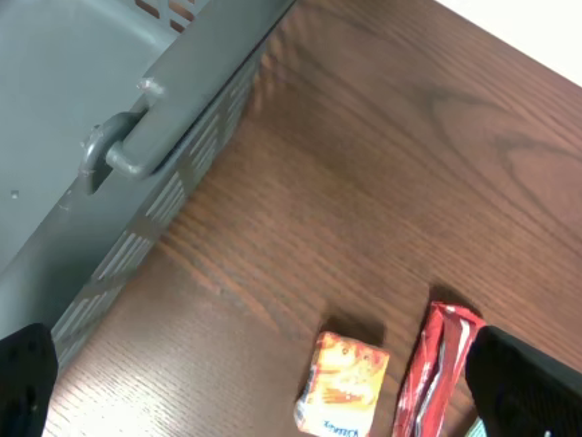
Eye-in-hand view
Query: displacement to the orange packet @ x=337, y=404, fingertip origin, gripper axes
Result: I'd say 0.059m right, 0.207m down and 0.150m forward.
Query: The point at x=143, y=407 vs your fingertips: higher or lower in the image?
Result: The point at x=143, y=407 is lower in the image.
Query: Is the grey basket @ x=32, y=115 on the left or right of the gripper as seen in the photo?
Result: Pretty sure it's left.
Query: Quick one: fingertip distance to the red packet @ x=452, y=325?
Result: 0.304m from the fingertips.
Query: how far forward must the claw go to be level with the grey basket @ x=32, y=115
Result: About 0.256m along the axis.
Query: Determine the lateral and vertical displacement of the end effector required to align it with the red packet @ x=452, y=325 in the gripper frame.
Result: Go 0.156m right and 0.173m down.
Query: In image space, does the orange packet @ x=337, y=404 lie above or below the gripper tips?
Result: In the camera image, the orange packet @ x=337, y=404 is below the gripper tips.
